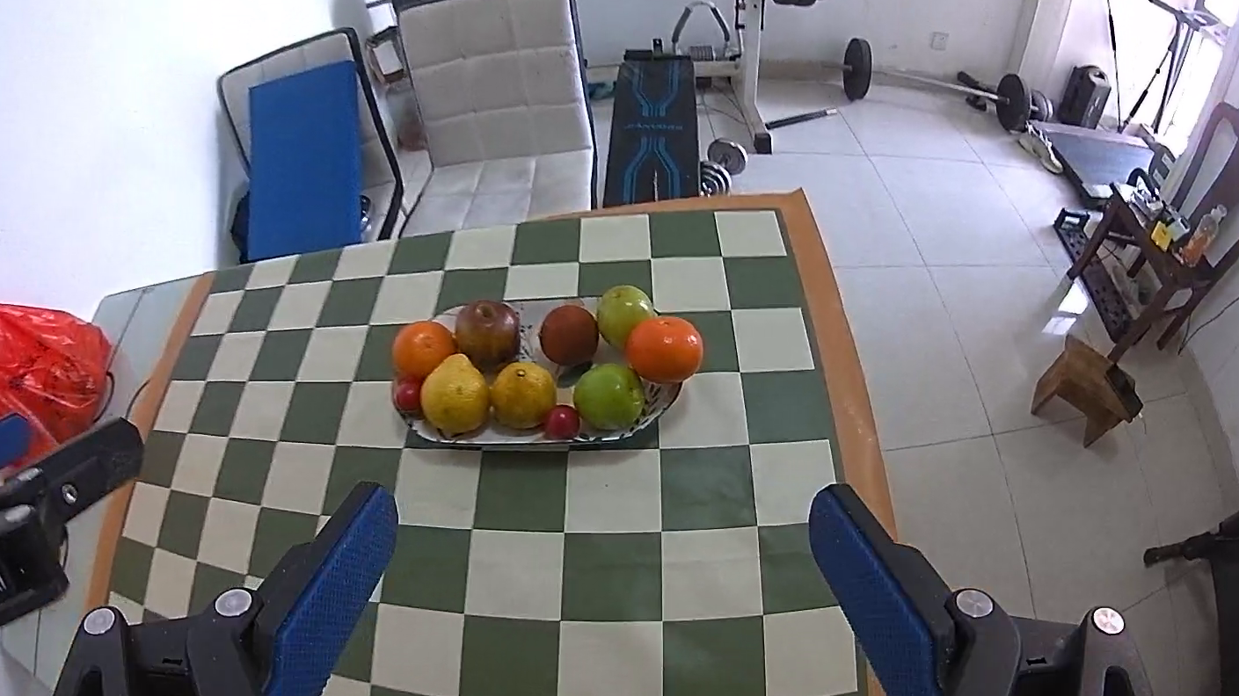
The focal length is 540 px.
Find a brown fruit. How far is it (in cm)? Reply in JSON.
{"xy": [568, 333], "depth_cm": 48.5}
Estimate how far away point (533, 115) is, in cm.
116.5
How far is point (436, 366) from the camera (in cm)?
48.4
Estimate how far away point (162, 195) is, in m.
0.871
